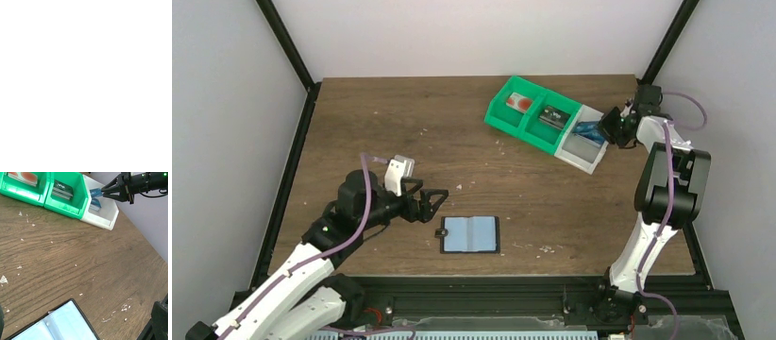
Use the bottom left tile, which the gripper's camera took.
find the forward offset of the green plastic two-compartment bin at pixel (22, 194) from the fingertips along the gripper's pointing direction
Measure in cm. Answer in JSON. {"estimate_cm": 36.3}
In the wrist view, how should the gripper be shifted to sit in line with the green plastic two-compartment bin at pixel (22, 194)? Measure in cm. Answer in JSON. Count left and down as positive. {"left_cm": 14.0, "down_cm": -4.1}
